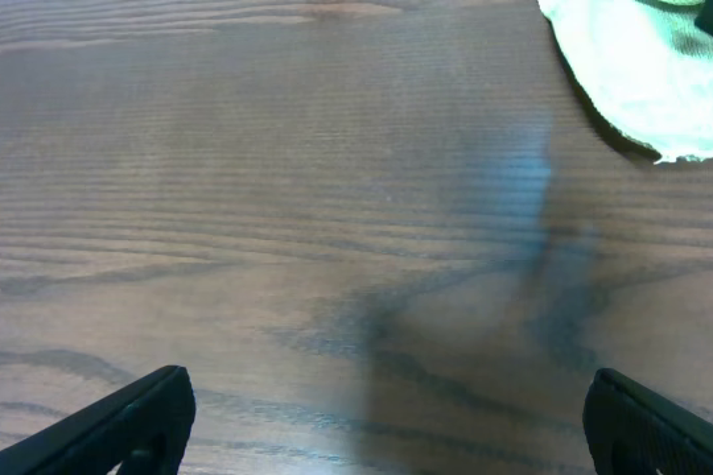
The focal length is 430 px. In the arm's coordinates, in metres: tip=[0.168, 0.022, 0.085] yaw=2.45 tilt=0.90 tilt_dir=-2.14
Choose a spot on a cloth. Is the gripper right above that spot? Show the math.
Cloth: pixel (696, 93)
Where the gripper would land: (416, 413)
Gap right in the image ≈ 0.153 m
Gap up in the image ≈ 0.157 m
Image right, in the arm's axes = (cos(yaw), sin(yaw)) = (cos(2.45), sin(2.45)) = (-0.770, 0.638)
Image up, in the arm's axes = (-sin(yaw), cos(yaw)) = (-0.638, -0.770)
Move = gap right * image right + gap up * image up = 0.153 * (-0.770, 0.638) + 0.157 * (-0.638, -0.770) = (-0.218, -0.023) m
Target = tip + move = (0.168, 0.022) + (-0.218, -0.023) = (-0.050, -0.001) m
Length of the move = sqrt((-0.218)^2 + (-0.023)^2) = 0.219 m
Lined up (within 0.02 m)? 0.219 >= 0.02, so no
